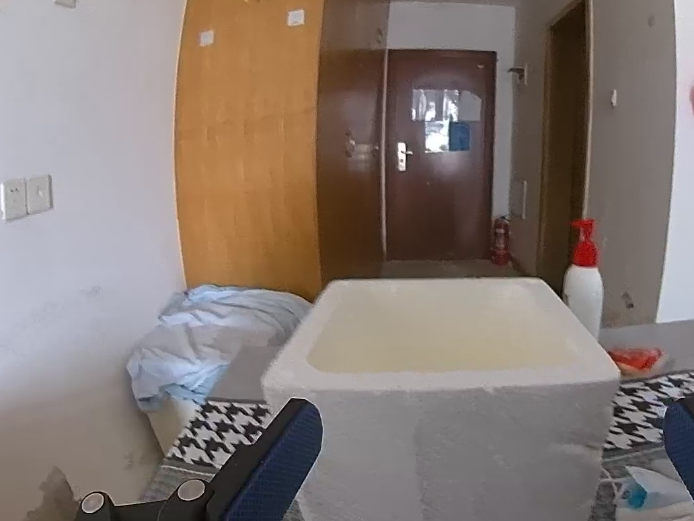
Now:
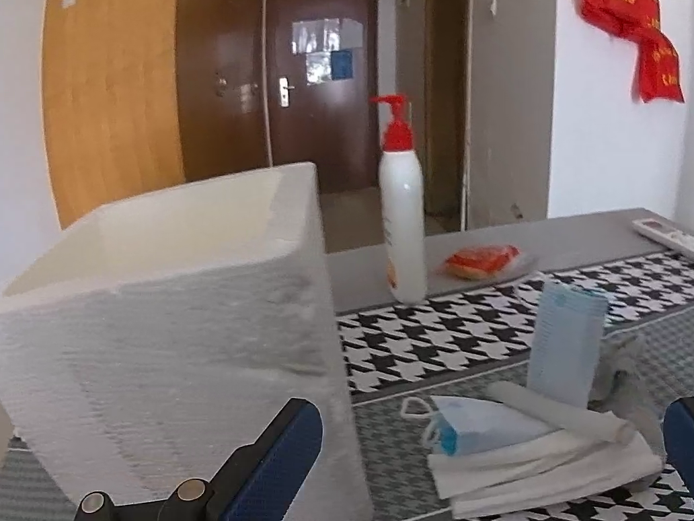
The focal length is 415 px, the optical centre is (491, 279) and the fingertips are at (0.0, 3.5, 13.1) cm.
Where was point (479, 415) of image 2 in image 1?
[656, 481]
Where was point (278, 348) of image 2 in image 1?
[591, 432]
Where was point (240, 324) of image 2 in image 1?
[576, 417]
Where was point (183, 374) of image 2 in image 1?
[511, 447]
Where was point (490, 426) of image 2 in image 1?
[666, 489]
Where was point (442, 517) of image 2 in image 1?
out of view
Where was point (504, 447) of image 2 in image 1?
[671, 504]
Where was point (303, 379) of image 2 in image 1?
[592, 452]
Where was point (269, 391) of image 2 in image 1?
[572, 459]
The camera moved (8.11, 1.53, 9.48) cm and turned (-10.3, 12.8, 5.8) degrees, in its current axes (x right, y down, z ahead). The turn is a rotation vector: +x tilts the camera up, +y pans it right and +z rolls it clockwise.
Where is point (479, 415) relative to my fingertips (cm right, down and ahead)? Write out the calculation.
In image 1: (656, 481)
Lens distortion: too large to triangulate
Estimated depth ≈ 22.9 cm
Right of the camera ≈ -0.7 cm
Down from the camera ≈ 7.8 cm
Offset = (right, down, depth) − fingertips = (-0.7, 7.8, 22.9) − (0.0, 3.5, 13.1) = (-0.7, 4.3, 9.8) cm
Between the fingers? no
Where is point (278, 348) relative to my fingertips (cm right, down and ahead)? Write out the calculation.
In image 1: (591, 432)
Lens distortion: too large to triangulate
Estimated depth ≈ 12.4 cm
Right of the camera ≈ -7.1 cm
Down from the camera ≈ 2.3 cm
Offset = (right, down, depth) − fingertips = (-7.1, 2.3, 12.4) − (0.0, 3.5, 13.1) = (-7.1, -1.2, -0.7) cm
Between the fingers? no
